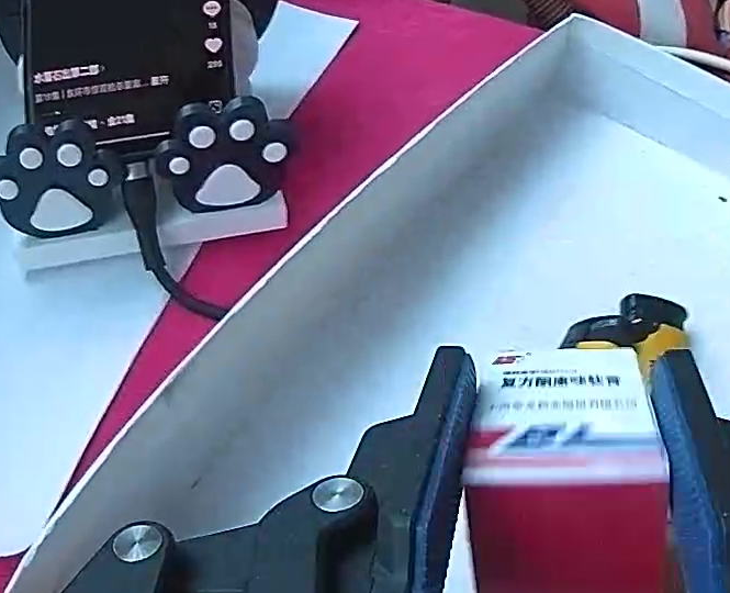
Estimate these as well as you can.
From the viewpoint of this photo, the red-and-white medicine box at (566,480) is nine centimetres away.
From the lens, the white tray at (460,194) is about twenty-four centimetres away.
In the comparison between the surface at (685,525) and the surface at (660,242), the closer to the camera is the surface at (685,525).
